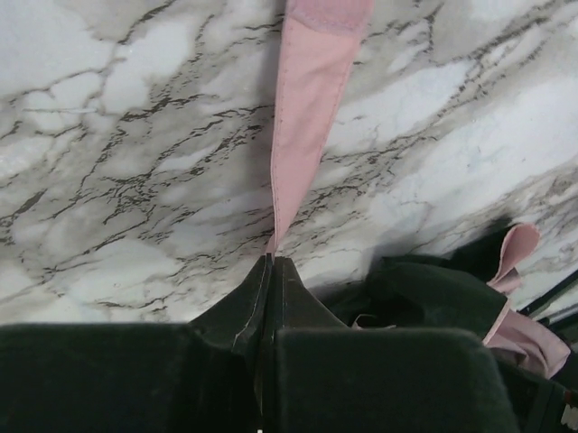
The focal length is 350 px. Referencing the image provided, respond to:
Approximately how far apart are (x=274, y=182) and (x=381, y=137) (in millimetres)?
48

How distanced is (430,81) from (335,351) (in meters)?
0.131

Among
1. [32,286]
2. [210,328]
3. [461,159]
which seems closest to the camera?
[210,328]

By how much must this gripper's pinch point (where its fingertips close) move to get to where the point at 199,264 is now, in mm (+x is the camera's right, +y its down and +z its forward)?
(-35, 1, 7)

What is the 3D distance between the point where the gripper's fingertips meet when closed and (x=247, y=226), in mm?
20

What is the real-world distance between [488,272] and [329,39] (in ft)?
0.549

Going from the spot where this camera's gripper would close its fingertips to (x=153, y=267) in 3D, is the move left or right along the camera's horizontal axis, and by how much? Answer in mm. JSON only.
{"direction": "left", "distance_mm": 52}

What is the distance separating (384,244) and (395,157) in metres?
0.056

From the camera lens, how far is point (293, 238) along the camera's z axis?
16.5 centimetres

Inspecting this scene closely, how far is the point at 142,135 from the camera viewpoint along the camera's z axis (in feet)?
0.369

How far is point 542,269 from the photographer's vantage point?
11.15 inches

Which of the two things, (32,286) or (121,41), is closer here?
(121,41)

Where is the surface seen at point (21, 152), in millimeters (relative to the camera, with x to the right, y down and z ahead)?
(-80, -20, 104)

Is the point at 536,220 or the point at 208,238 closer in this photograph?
the point at 208,238

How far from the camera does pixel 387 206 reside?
0.566 ft

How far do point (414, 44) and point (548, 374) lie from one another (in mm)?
182

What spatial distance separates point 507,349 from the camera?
0.626 feet

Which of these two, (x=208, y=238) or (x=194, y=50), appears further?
(x=208, y=238)

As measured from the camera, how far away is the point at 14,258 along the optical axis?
125 mm

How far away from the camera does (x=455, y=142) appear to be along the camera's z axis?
0.160 meters

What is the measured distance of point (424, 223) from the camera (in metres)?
0.191

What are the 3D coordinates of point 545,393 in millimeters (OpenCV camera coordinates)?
(124, 85, 171)

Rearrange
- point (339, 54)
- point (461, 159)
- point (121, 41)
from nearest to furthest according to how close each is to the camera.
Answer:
point (121, 41), point (339, 54), point (461, 159)

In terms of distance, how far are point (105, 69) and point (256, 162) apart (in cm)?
5.6

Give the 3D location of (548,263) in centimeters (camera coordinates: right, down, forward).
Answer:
(20.6, 3.5, 28.1)

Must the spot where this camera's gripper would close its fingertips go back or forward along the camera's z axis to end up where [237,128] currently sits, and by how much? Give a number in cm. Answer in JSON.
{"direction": "back", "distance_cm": 2.7}

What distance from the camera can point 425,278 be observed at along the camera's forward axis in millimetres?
174
